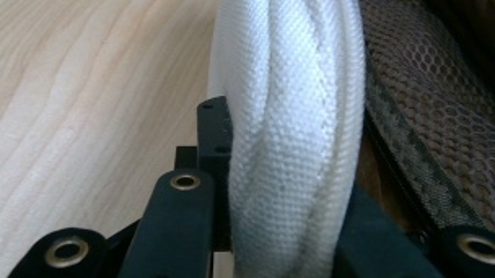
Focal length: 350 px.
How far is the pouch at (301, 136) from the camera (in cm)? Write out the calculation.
Actual size ≈ 2.5 cm
Edges: (233, 136), (360, 136)
Apparent size = 360 - 233 = 127 px
Distance from the camera = focal length · actual size / apparent size = 350 · 2.5 / 127 = 6.9 cm
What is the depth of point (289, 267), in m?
0.069
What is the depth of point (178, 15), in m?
0.243
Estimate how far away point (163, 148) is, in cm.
17.8
